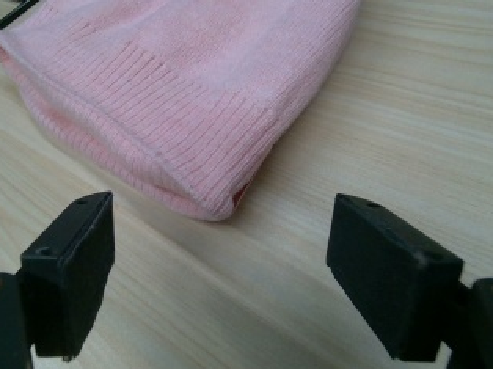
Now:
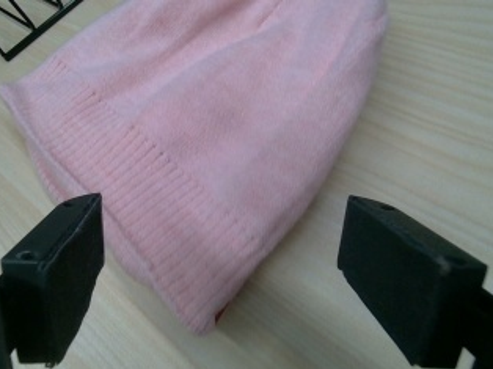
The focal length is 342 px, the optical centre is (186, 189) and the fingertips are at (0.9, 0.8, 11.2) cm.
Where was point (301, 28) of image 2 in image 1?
out of view
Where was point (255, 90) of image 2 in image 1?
[251, 0]
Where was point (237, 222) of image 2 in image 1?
[247, 99]
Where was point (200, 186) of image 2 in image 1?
[203, 86]
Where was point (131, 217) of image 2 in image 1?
[134, 119]
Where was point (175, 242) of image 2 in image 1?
[182, 132]
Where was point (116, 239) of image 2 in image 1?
[120, 137]
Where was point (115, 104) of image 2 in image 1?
[110, 32]
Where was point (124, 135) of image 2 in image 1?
[122, 51]
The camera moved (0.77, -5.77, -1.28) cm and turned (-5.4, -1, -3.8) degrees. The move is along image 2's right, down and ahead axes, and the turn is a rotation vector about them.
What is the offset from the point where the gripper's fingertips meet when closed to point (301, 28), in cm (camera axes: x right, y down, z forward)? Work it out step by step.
In image 1: out of view, so can't triangulate
Depth by eye ≈ 18.2 cm
Right of the camera = (x - centre x) * depth / focal length = (301 - 186) * 18.2 / 342 = 6.1 cm
Down from the camera = (y - centre y) * depth / focal length = (28 - 189) * 18.2 / 342 = -8.6 cm
Offset = (right, down, depth) - fingertips = (6.1, -8.6, 18.2) - (0.9, 0.8, 11.2) = (5.2, -9.4, 7.0) cm
Would closing now pinch that exact spot? no
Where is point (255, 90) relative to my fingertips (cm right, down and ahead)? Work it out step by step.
In image 1: (251, 0)
Lens distortion: small
With the camera's turn undone = (251, 0) rotated by (5.4, 1, 3.8) degrees = (276, -40)
Disparity in y = -40 - 90 = -130 px
Pixels from centre = -40 - 189 = -229 px
Depth = (focal length * move down - pixels from centre * move ahead) / disparity = (342 * (-5.77) - (-229) * (-1.28)) / (-130) = (-1973.34 - 293.12) / (-130) = -2266.46 / (-130) = 17.4 cm
Right of the camera = (x - centre x) * depth / focal length = (255 - 186) * 17.4 / 342 = 3.5 cm
Down from the camera = (y - centre y) * depth / focal length = (90 - 189) * 17.4 / 342 = -5.0 cm
Offset = (right, down, depth) - fingertips = (3.5, -5.0, 17.4) - (0.9, 0.8, 11.2) = (2.6, -5.8, 6.2) cm
Would closing now pinch that exact spot? no
